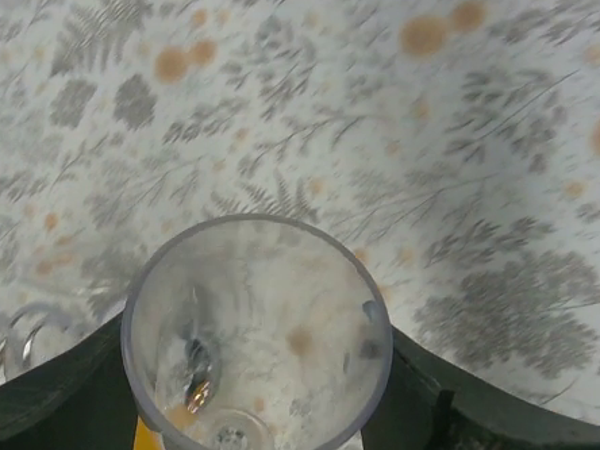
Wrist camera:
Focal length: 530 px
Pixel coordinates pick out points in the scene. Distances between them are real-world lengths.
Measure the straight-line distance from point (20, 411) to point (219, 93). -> Point (20, 411) and point (219, 93) sit about 51.3cm from each other.
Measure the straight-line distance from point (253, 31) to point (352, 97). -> Point (253, 31) and point (352, 97) sit about 12.8cm from each other.
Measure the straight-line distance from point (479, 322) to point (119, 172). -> Point (479, 322) and point (119, 172) sit about 40.8cm from each other.
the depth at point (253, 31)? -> In this image, the depth of point (253, 31) is roughly 54.8cm.
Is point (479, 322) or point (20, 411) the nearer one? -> Between point (20, 411) and point (479, 322), the nearer to the camera turns out to be point (20, 411).
